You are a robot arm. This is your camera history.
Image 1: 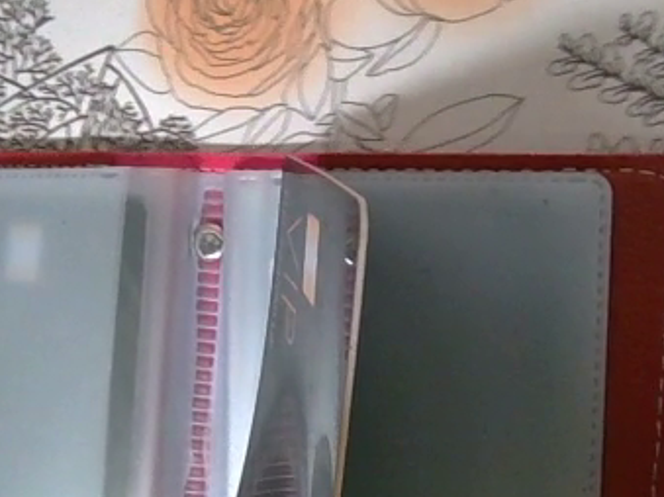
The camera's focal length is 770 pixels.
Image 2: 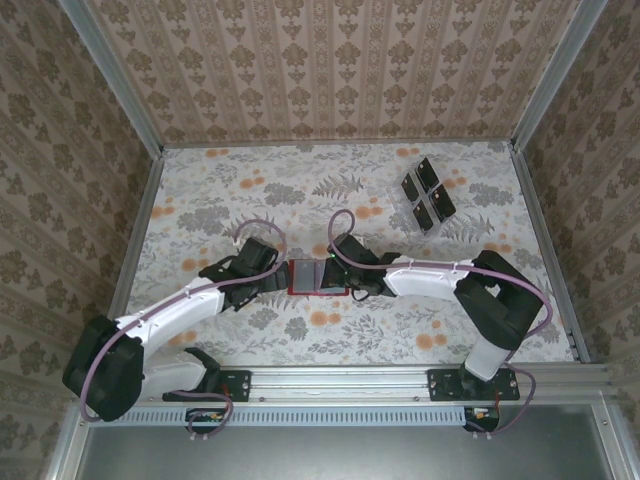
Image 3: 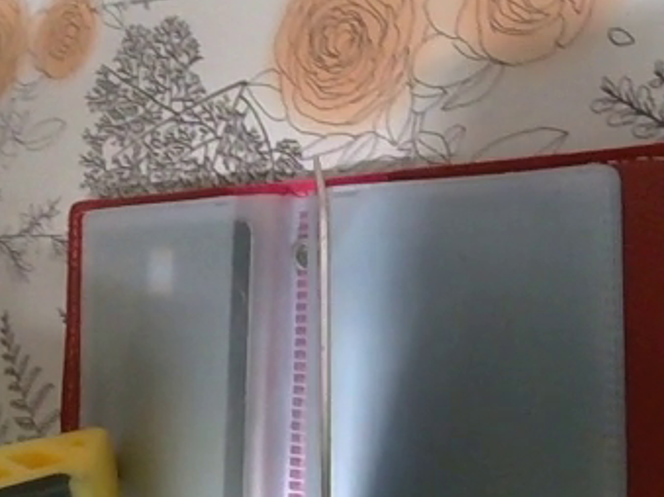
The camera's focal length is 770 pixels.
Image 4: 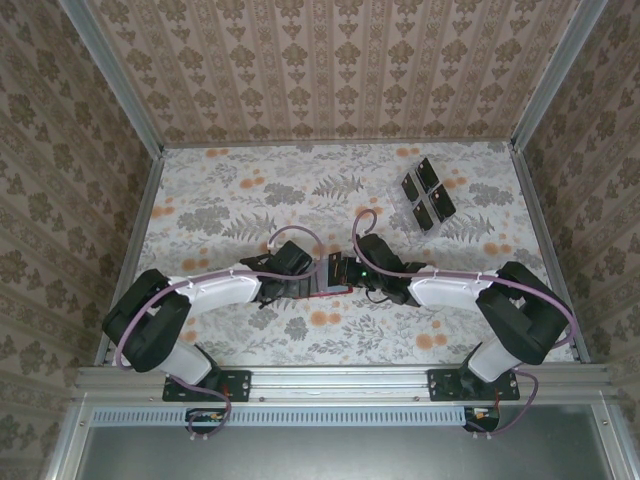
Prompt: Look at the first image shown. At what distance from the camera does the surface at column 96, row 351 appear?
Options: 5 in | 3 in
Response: 5 in

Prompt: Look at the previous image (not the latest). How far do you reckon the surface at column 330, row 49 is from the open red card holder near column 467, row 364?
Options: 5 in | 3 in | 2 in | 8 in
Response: 3 in

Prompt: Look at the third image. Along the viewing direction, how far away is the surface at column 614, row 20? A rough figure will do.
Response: 5 in.

